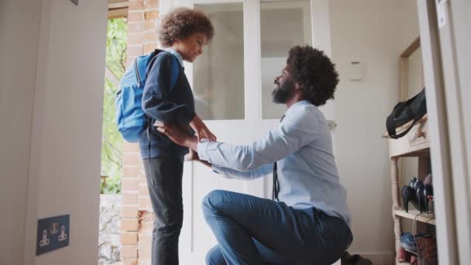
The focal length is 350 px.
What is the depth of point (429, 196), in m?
1.837
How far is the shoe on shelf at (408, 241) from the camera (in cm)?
199.1
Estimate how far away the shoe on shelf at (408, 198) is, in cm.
200.0
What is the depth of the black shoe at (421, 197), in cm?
188.2
